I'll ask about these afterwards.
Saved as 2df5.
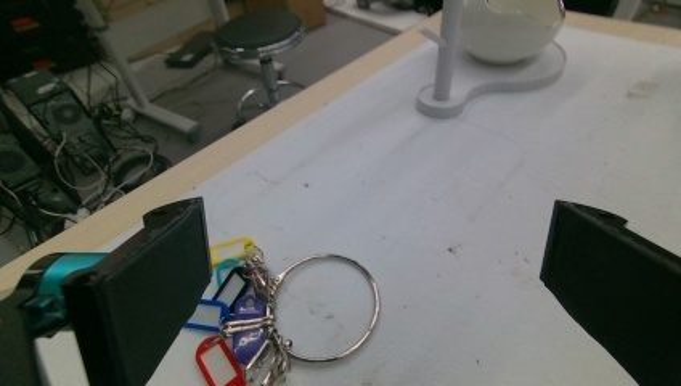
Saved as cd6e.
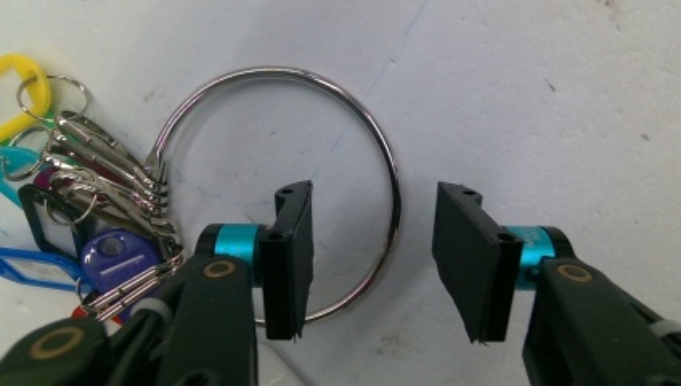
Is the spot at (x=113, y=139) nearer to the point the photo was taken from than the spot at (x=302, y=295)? no
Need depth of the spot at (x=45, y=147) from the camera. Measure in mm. 109
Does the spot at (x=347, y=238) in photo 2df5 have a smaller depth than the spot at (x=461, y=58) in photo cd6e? no
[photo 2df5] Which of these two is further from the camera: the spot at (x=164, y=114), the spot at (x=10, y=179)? spot at (x=164, y=114)
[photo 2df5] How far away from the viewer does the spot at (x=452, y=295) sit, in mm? 264
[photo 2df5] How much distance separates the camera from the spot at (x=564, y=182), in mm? 333
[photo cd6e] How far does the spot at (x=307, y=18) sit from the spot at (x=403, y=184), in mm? 58
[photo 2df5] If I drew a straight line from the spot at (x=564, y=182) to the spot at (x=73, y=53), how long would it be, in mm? 2663
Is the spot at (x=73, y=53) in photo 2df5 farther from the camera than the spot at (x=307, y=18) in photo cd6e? yes
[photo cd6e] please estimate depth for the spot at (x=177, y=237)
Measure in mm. 122
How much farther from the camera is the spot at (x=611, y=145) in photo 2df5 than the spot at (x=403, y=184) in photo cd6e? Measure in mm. 251
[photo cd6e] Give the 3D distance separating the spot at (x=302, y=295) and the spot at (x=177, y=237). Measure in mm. 66
